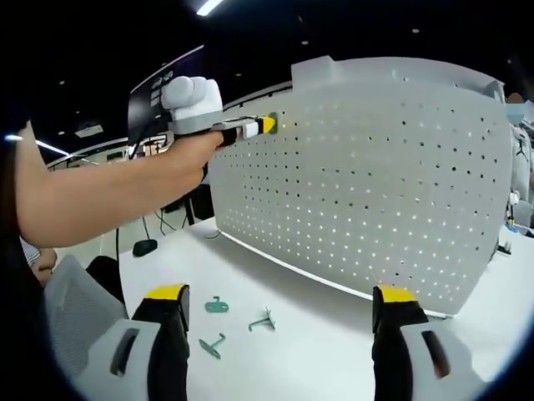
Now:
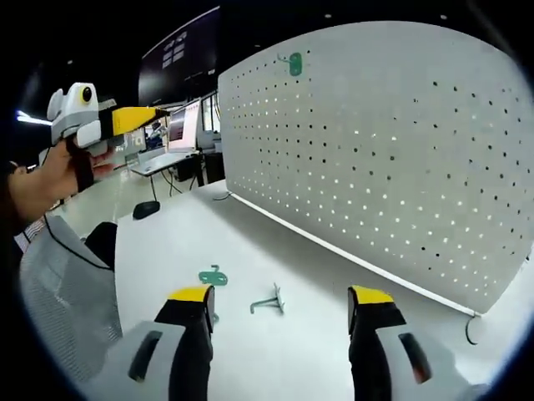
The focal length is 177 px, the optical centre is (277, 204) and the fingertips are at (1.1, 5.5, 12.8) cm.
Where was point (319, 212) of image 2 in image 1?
[308, 241]
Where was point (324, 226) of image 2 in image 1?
[313, 253]
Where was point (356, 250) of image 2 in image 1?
[342, 272]
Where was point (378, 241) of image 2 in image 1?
[361, 260]
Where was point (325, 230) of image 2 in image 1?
[315, 257]
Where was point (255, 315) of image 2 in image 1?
[253, 332]
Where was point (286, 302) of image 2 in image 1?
[277, 321]
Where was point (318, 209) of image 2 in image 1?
[306, 238]
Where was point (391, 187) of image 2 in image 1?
[369, 214]
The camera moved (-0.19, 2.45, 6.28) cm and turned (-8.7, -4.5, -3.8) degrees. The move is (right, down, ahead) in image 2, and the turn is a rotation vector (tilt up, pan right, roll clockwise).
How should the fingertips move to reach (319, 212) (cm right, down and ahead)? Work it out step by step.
Same point in image 1: (308, 241)
Lens distortion: too large to triangulate
Depth by eye ≈ 29.7 cm
Right of the camera ≈ 7.2 cm
Down from the camera ≈ 1.3 cm
Offset = (right, down, depth) - fingertips = (7.2, 1.3, 29.7) - (1.1, 5.5, 12.8) = (6.1, -4.2, 16.9) cm
Between the fingers? no
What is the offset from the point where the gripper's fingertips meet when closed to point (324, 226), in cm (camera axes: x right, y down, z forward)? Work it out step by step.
Same point in image 1: (313, 253)
Lens distortion: small
With the camera's turn undone = (313, 253) rotated by (8.7, 4.5, 3.8) degrees = (324, 228)
Parallax in y = 228 - 226 = 2 px, too small to triangulate
Depth by eye ≈ 30.0 cm
Right of the camera ≈ 8.1 cm
Down from the camera ≈ 3.9 cm
Offset = (right, down, depth) - fingertips = (8.1, 3.9, 30.0) - (1.1, 5.5, 12.8) = (7.0, -1.6, 17.2) cm
Between the fingers? no
